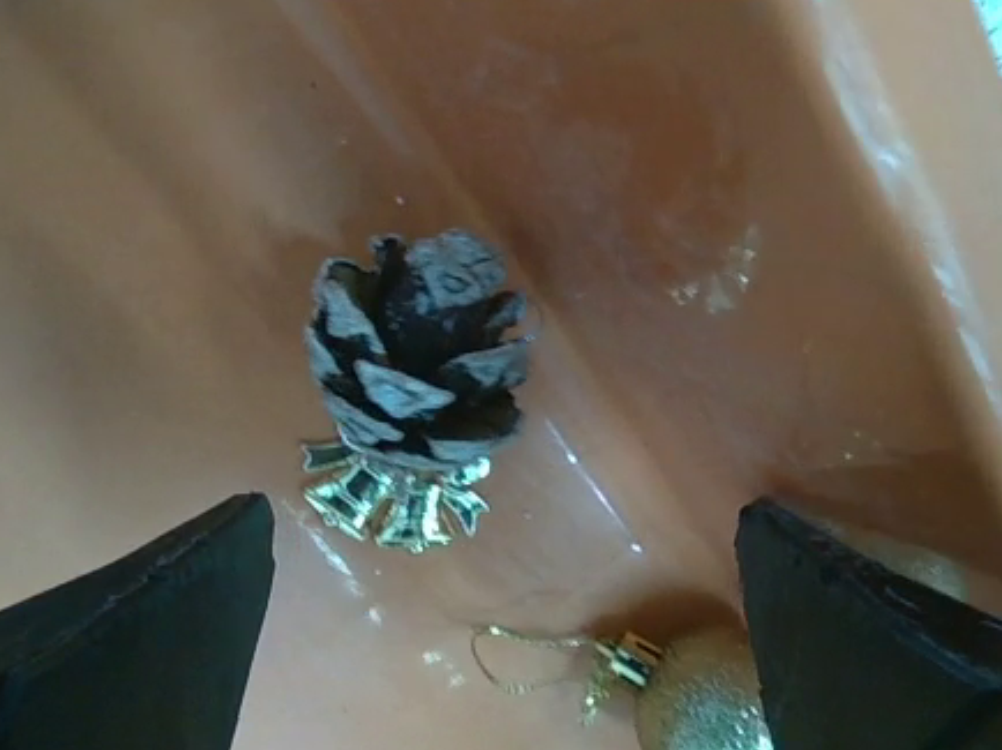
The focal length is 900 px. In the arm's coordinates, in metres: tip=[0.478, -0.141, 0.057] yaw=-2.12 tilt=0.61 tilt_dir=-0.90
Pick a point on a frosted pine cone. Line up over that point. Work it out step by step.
Frosted pine cone: pixel (416, 363)
Spot straight below the gripper: (458, 438)
Offset right in the picture ~ -0.012 m
Offset up in the picture ~ 0.023 m
Picture right, in the arm's axes = (cos(yaw), sin(yaw)) = (cos(-2.12), sin(-2.12)) = (-0.522, -0.853)
Picture up, in the arm's axes = (-sin(yaw), cos(yaw)) = (0.853, -0.522)
Move = offset right * picture right + offset up * picture up = -0.012 * (-0.522, -0.853) + 0.023 * (0.853, -0.522) = (0.026, -0.002) m
Target = tip + move = (0.478, -0.141) + (0.026, -0.002) = (0.504, -0.143) m
Length of the move = sqrt(0.026**2 + (-0.002)**2) = 0.026 m
Already lined up (within 0.02 m)? 0.026 >= 0.02, so no
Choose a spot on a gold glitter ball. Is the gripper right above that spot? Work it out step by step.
Gold glitter ball: pixel (712, 716)
Spot straight below the gripper: (458, 438)
Offset right in the picture ~ 0.048 m
Offset up in the picture ~ -0.055 m
Picture right, in the arm's axes = (cos(yaw), sin(yaw)) = (cos(-2.12), sin(-2.12)) = (-0.522, -0.853)
Picture up, in the arm's axes = (-sin(yaw), cos(yaw)) = (0.853, -0.522)
Move = offset right * picture right + offset up * picture up = 0.048 * (-0.522, -0.853) + (-0.055) * (0.853, -0.522) = (-0.072, -0.012) m
Target = tip + move = (0.478, -0.141) + (-0.072, -0.012) = (0.406, -0.153) m
Length of the move = sqrt((-0.072)**2 + (-0.012)**2) = 0.073 m
Lined up (within 0.02 m)? 0.073 >= 0.02, so no
